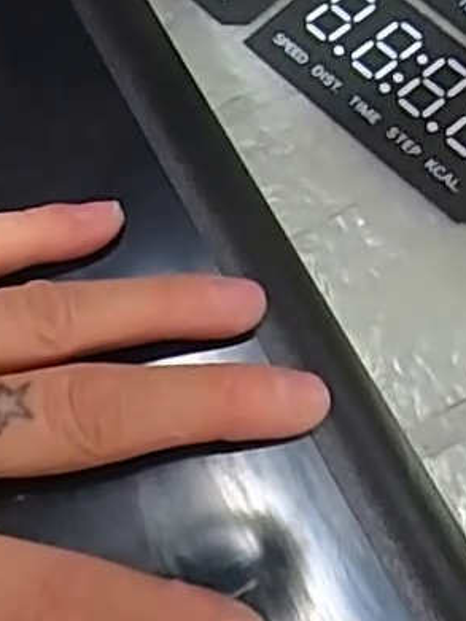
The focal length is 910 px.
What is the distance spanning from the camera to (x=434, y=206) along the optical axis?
27.0cm

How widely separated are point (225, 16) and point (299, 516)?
0.166m

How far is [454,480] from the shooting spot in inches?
9.60

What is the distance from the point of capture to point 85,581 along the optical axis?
16.2 cm

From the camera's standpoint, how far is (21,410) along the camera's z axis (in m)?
0.169

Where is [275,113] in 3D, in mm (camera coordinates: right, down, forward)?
(13, -60, 276)

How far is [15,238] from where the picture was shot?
0.192 m

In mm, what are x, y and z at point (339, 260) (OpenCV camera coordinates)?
(30, -15, 261)

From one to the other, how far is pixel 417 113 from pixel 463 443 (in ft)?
0.328

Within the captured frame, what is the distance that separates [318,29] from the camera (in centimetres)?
28.7

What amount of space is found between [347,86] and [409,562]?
0.151 meters

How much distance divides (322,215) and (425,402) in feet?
0.195

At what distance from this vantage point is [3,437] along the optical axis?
0.548 feet

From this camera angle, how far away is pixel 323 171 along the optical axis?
0.879ft

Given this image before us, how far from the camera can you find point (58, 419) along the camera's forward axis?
0.169 metres

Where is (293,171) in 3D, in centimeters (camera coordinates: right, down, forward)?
(1.8, -4.1, 26.8)
